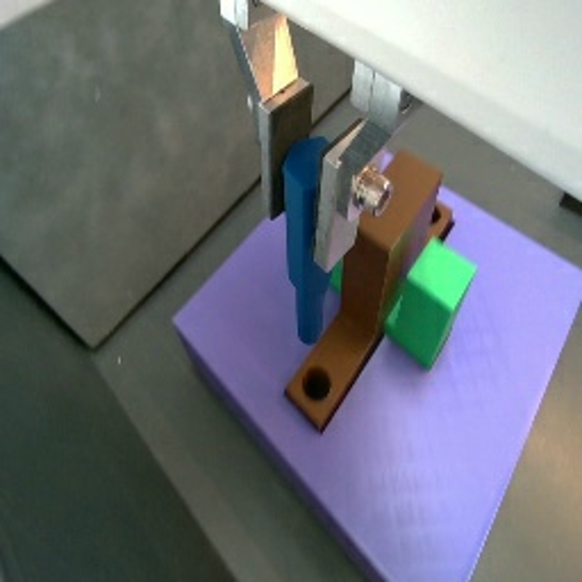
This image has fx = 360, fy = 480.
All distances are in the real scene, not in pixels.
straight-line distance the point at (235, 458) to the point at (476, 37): 265 millimeters.
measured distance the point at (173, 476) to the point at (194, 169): 229 millimeters.
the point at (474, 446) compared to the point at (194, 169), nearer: The point at (474, 446).
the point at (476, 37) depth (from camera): 61 millimeters.
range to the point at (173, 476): 278 millimeters.
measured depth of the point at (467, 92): 66 millimeters.
